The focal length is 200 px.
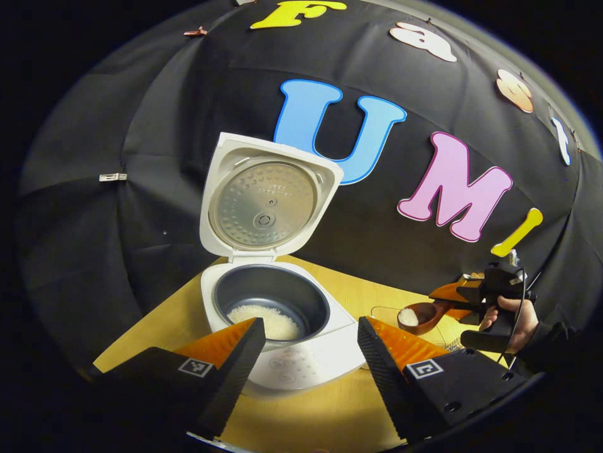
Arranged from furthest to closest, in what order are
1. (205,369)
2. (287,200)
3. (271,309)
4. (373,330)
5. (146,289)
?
(146,289)
(271,309)
(287,200)
(373,330)
(205,369)

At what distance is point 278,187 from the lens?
0.338 m

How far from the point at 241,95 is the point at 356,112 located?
0.328m

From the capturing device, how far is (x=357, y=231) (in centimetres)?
61.0

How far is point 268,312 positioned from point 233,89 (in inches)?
26.88

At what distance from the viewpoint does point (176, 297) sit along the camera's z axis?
39.3cm

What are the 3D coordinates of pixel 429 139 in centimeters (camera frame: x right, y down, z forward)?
(33.5, -26.8, 41.1)

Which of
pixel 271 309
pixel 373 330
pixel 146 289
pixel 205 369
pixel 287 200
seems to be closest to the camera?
pixel 205 369

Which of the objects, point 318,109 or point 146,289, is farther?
point 146,289

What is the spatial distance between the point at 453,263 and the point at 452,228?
0.187 meters

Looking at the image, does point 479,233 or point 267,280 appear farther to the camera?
point 479,233

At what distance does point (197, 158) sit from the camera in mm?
569

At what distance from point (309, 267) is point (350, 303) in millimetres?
227

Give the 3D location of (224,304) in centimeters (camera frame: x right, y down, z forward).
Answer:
(-14.6, 16.4, 33.2)

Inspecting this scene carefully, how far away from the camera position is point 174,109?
17.99 inches

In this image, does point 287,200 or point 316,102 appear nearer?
point 287,200

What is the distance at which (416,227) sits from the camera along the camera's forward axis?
21.75 inches

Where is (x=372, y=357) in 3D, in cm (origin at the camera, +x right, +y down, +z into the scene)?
(4.2, 9.0, 9.2)

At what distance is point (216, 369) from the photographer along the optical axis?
2.56 inches

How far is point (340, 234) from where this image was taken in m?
0.631

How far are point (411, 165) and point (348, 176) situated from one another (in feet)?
0.591

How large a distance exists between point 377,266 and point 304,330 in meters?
0.413

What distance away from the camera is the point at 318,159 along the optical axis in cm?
33.0
